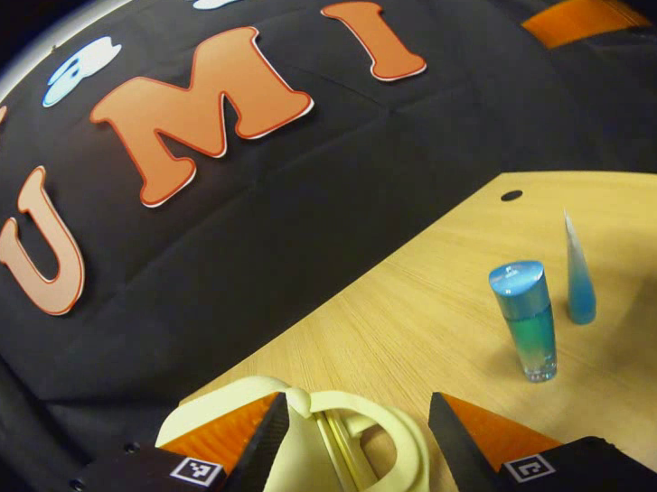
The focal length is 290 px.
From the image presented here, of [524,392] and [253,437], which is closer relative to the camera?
[253,437]

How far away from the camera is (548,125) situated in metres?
0.450

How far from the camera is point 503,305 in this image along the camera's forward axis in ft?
0.524

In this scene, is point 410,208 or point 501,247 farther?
point 410,208

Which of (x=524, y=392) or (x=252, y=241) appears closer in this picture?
(x=524, y=392)

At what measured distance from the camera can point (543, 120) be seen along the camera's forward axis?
17.68 inches

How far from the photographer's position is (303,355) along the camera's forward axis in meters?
0.478

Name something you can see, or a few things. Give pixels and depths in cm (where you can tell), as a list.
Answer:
- bottle (527, 319): 15.2 cm
- bench (647, 377)

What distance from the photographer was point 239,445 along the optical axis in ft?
0.261

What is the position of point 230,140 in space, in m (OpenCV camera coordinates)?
(-0.191, -0.234, 0.506)

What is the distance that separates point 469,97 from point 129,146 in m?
0.776

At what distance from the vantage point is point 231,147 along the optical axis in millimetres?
511

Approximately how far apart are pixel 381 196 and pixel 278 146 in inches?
9.91

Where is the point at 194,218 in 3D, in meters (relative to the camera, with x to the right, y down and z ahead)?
(-0.263, -0.065, 0.526)

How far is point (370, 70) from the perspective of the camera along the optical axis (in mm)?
521

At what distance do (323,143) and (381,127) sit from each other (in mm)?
136

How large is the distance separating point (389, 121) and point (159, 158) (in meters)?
0.477

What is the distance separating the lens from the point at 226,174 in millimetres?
524
